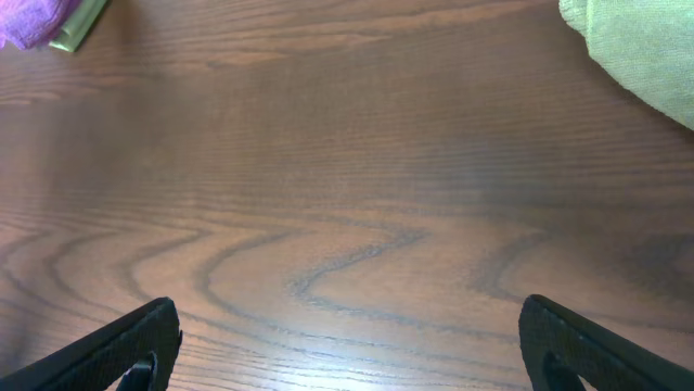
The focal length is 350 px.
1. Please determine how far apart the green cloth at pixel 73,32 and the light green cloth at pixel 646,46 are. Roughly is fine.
621 millimeters
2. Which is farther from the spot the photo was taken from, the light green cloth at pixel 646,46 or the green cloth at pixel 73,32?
The green cloth
